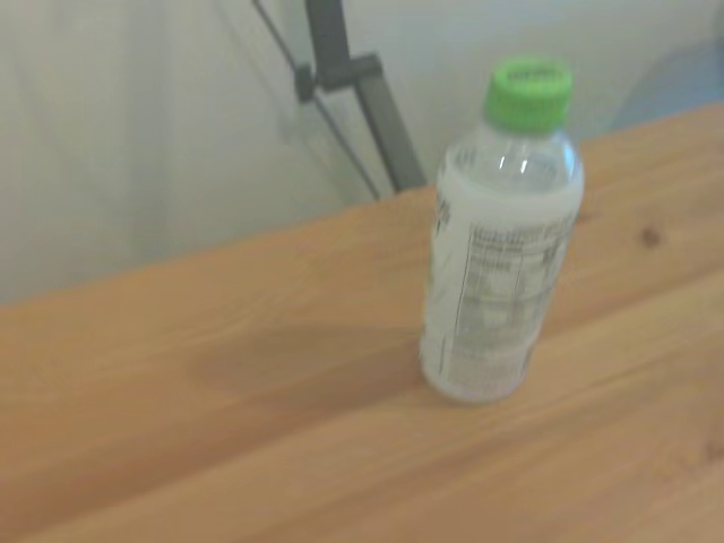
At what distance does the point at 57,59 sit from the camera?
71.2cm

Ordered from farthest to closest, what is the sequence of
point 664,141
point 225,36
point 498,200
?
1. point 225,36
2. point 664,141
3. point 498,200

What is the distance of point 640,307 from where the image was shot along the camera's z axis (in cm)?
43.4

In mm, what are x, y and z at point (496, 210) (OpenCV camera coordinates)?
(55, -26, 284)

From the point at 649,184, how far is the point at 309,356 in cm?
28.9

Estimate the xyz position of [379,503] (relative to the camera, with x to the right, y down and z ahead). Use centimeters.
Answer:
(1.0, 11.3, 34.4)

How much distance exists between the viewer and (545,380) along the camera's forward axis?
1.297 ft

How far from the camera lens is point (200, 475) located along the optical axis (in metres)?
0.356

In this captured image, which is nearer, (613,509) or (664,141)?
(613,509)

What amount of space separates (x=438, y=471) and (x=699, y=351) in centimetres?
17.7

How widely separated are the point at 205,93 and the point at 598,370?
57.7 cm

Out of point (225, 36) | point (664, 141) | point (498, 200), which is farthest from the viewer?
point (225, 36)

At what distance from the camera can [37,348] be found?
16.31 inches

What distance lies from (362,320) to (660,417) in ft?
0.573

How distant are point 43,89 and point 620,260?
0.593 m

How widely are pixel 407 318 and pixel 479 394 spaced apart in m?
0.074

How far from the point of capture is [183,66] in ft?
2.537

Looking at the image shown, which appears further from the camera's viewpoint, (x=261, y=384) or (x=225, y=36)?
(x=225, y=36)

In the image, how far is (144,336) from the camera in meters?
0.421

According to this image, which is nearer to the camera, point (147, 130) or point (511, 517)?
point (511, 517)

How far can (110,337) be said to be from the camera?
0.420 meters

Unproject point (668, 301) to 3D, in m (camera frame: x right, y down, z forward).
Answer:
(0.192, 0.017, 0.437)

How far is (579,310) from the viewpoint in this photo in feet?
1.415
